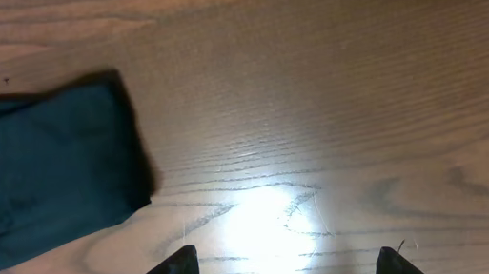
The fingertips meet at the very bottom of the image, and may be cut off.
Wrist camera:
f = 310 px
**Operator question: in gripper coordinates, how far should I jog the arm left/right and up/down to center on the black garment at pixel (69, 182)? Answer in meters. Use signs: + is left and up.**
+0.196, -0.063

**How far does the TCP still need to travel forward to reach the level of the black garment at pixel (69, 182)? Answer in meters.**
0.167

